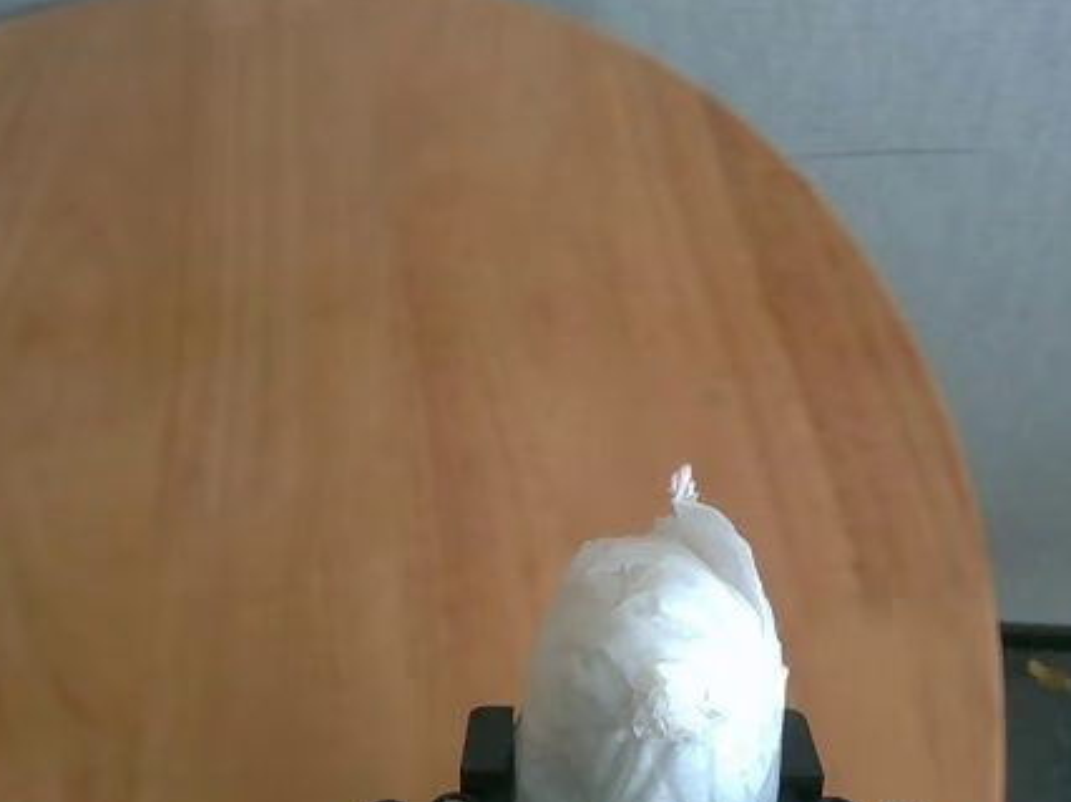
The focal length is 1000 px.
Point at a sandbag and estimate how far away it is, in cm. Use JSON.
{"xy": [652, 690], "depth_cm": 12.9}
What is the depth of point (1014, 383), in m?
0.63
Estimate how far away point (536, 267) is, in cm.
32.8
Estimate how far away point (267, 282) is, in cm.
34.4
